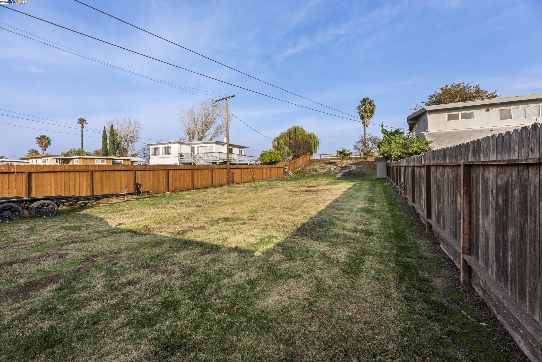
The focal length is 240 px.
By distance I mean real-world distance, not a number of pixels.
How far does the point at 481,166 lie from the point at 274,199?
9.34 m

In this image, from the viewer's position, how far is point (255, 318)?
2.67 m

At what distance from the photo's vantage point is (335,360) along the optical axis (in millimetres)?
2090

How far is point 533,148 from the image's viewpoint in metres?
1.90

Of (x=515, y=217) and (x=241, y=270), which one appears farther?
(x=241, y=270)

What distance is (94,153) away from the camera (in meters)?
56.3

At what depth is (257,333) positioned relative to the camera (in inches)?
96.3

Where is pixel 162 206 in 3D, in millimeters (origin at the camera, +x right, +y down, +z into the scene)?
(-4571, 1066, 10312)

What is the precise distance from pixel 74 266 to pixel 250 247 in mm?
2989

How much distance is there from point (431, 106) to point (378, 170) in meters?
7.12

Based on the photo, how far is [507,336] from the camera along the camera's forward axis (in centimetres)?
231

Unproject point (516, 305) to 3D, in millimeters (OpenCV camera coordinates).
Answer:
(2155, 1090, 2143)

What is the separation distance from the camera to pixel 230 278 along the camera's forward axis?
3611 millimetres

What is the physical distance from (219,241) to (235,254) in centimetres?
92

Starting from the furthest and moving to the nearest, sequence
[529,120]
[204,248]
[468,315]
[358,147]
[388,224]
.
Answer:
[358,147] → [529,120] → [388,224] → [204,248] → [468,315]

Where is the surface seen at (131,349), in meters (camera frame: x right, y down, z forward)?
(-1.29, 1.54, 2.25)

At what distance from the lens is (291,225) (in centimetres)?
664

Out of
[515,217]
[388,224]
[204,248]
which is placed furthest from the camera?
[388,224]

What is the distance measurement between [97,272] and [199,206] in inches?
254

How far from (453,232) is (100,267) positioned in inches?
228

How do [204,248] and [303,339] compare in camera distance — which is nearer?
[303,339]

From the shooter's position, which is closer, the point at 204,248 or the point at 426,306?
the point at 426,306

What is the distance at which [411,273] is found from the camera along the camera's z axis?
12.3 feet
